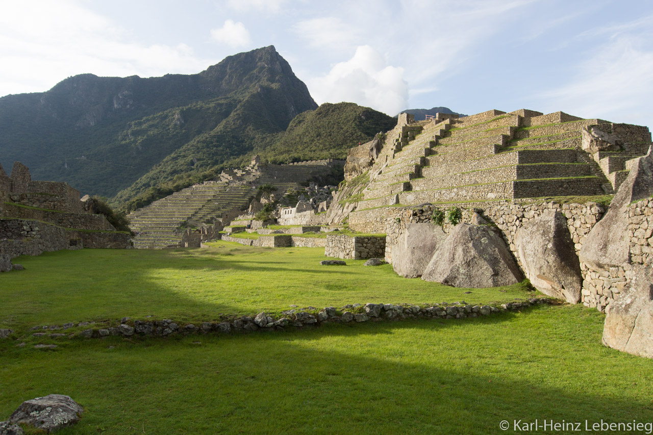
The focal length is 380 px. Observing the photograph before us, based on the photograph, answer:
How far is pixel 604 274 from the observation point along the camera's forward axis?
24.0 feet

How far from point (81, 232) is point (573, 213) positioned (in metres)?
22.9

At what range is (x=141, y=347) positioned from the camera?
237 inches

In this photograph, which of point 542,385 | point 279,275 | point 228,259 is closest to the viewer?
point 542,385

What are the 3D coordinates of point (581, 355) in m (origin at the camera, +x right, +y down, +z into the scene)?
(3.97, 2.15, 5.85)

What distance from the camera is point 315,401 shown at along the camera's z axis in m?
4.43

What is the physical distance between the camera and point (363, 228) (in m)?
32.0

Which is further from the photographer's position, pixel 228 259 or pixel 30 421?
pixel 228 259

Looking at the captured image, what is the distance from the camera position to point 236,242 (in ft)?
115

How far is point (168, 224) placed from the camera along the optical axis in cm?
6038

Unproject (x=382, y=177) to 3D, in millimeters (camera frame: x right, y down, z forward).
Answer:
(5744, -4092, 38656)

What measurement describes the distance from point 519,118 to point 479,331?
28.4m

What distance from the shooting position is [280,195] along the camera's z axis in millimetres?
78875

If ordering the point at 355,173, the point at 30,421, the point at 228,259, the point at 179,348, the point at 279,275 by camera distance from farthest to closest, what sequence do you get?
the point at 355,173 → the point at 228,259 → the point at 279,275 → the point at 179,348 → the point at 30,421

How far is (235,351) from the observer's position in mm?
5887

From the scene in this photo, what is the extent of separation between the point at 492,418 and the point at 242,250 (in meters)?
20.1

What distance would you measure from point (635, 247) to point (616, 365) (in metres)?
2.40

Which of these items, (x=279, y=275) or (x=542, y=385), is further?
(x=279, y=275)

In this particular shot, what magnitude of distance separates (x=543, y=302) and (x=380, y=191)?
88.3 ft

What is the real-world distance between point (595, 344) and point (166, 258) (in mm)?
15196

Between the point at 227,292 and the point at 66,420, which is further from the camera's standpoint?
the point at 227,292

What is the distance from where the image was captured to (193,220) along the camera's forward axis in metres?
62.8

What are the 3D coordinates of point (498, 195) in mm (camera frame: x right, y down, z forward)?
(10660, -1362, 23344)
